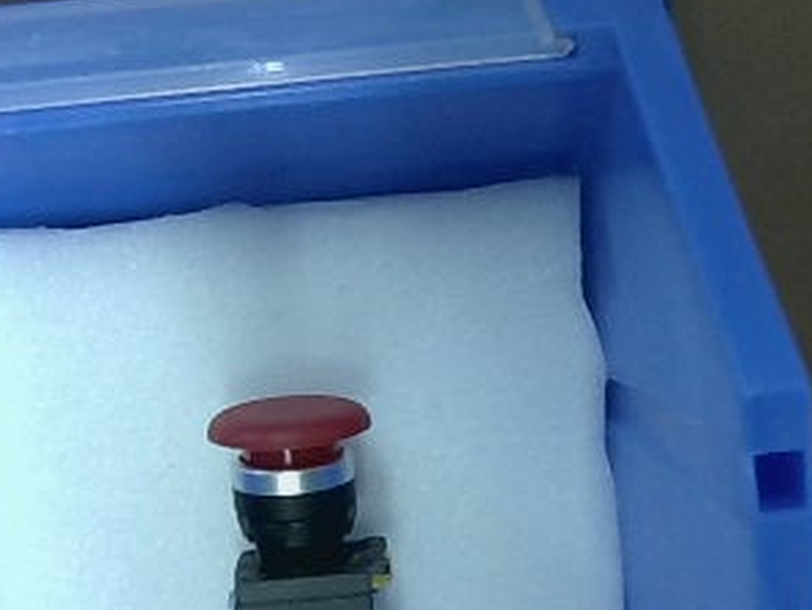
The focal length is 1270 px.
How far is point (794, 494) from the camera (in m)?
0.22
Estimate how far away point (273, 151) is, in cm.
29.8
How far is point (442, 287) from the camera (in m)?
0.32
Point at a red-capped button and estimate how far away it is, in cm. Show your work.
Location: (279, 428)
Opposite edges: (208, 432), (361, 432)
Size in pixels = 361 - 208 = 153 px
Physical size ≈ 3.7 cm
Distance from the camera = focal length · physical size / size in pixels = 1270 · 3.7 / 153 = 30.7 cm
